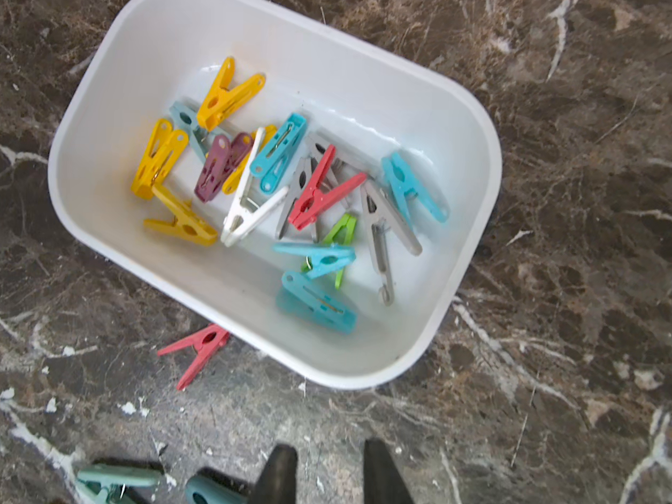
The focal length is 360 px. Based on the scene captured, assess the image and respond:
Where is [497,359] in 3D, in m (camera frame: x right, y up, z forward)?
(0.105, -0.065, 0.236)

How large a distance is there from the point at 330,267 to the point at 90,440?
0.704 ft

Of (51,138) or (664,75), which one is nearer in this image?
(664,75)

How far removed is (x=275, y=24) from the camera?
0.214m

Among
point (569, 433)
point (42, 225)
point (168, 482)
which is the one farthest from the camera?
point (42, 225)

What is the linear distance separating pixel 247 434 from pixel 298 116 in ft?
0.689

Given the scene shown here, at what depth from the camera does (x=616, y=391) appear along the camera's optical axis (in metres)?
0.227

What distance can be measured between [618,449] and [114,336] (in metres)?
0.346

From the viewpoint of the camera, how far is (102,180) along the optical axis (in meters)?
0.242

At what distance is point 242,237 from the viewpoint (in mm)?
258

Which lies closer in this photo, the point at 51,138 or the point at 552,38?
the point at 552,38

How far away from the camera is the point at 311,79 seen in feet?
0.813

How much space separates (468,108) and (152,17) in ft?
0.663

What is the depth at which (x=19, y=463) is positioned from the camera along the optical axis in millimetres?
260

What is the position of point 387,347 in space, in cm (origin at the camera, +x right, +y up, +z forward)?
(3.0, -5.3, 21.4)

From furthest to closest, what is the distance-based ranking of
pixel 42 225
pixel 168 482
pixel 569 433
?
pixel 42 225
pixel 168 482
pixel 569 433

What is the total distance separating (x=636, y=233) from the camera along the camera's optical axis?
23.6 cm

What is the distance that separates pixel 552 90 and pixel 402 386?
21.4 centimetres

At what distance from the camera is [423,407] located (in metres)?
0.237

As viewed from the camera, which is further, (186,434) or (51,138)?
(51,138)

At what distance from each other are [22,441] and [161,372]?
12.0 centimetres

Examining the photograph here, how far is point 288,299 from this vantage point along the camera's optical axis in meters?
0.248

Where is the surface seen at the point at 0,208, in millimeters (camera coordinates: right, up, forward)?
(-274, 33, 286)
